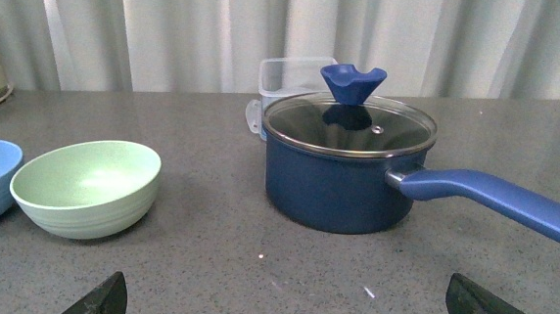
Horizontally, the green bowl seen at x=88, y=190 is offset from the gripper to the left.
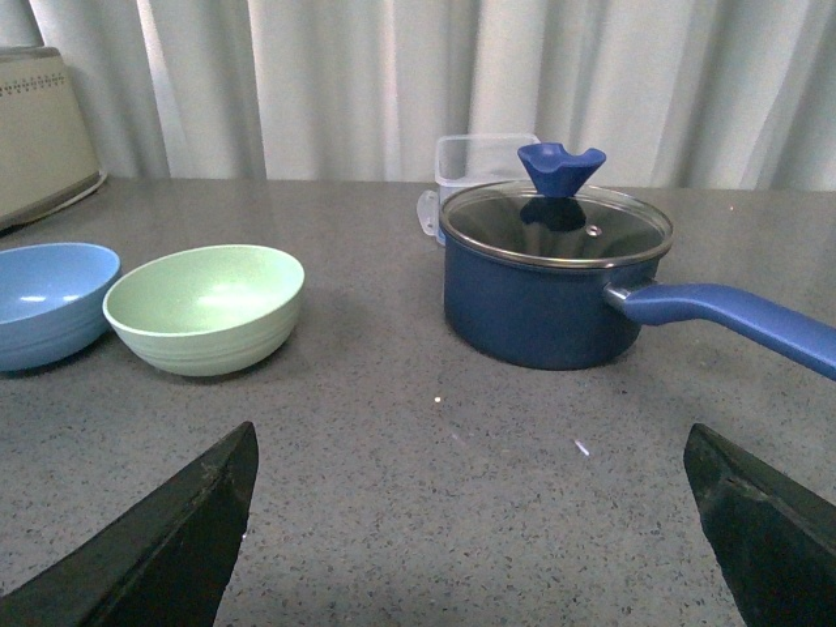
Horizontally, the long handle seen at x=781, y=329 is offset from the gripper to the right.
